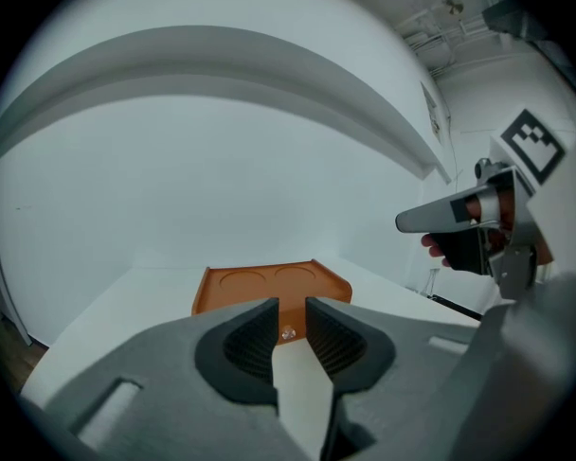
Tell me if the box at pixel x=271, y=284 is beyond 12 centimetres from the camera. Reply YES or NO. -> YES.
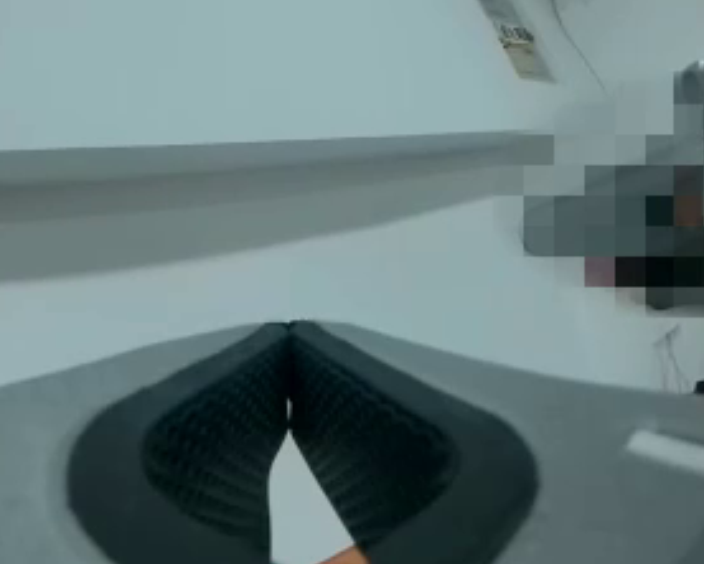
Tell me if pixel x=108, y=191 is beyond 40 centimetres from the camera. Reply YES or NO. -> YES.
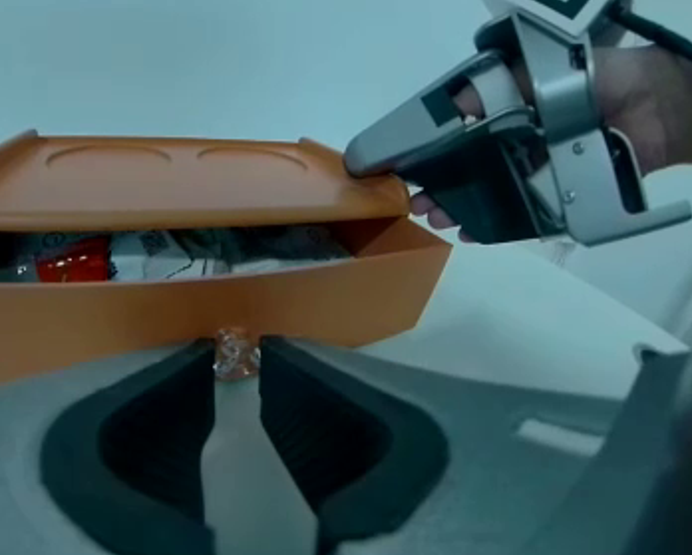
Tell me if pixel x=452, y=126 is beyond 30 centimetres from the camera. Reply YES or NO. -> NO.
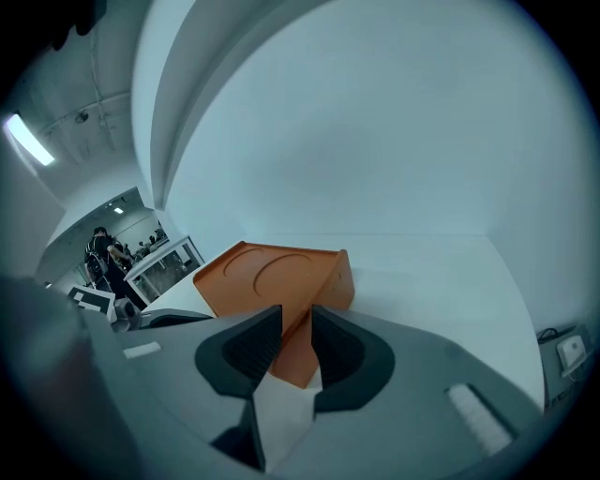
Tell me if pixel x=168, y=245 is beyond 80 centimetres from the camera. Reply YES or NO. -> YES.
